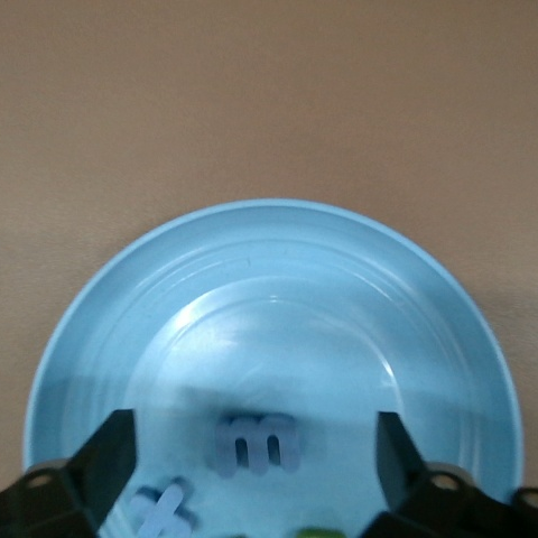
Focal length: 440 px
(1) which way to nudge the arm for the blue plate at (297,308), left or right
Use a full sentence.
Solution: To center on the blue plate, the arm must translate right.
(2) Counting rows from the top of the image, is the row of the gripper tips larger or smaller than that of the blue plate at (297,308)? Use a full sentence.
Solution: The row number is larger for the gripper tips.
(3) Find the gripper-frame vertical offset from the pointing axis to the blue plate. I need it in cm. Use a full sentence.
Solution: Viewed through the wrist-mounted camera, the blue plate is displaced vertically from the gripper's boresight by 4.3 centimetres up.
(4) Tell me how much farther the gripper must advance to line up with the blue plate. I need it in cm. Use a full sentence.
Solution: The gripper's remaining advance to be level with the blue plate is 3.7 centimetres.
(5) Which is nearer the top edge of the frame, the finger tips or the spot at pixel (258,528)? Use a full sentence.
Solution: The finger tips are nearer the top of the frame than the spot at pixel (258,528).
